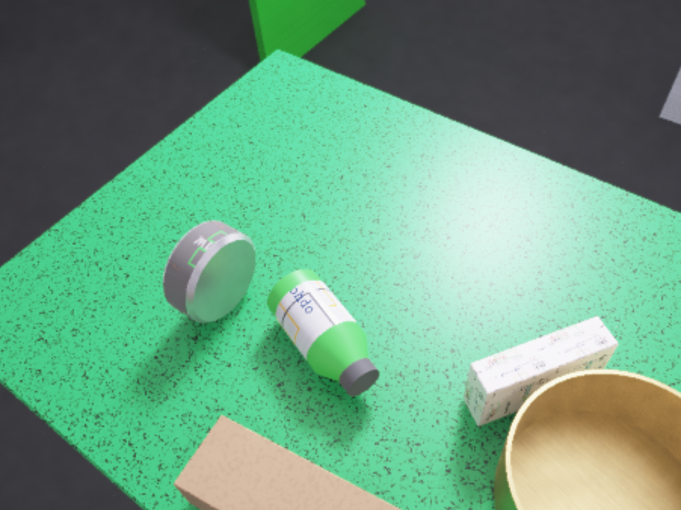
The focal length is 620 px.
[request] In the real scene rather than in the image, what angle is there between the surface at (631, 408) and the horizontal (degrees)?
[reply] ~89°
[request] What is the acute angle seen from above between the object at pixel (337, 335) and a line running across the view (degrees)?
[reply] ~56°
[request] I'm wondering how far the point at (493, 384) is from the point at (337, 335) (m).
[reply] ~0.121 meters
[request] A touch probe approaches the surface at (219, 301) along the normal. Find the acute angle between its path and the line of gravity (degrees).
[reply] ~90°
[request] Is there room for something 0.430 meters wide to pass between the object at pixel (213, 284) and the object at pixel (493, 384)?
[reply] No
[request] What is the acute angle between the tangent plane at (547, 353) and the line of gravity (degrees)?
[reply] ~90°
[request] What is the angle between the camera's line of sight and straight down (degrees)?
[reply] ~39°
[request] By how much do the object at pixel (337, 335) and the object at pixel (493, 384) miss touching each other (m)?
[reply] ~0.066 meters
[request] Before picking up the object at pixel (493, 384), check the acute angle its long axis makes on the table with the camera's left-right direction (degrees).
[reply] ~21°
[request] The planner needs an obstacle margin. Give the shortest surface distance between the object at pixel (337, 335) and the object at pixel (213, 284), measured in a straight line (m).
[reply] ~0.036 meters
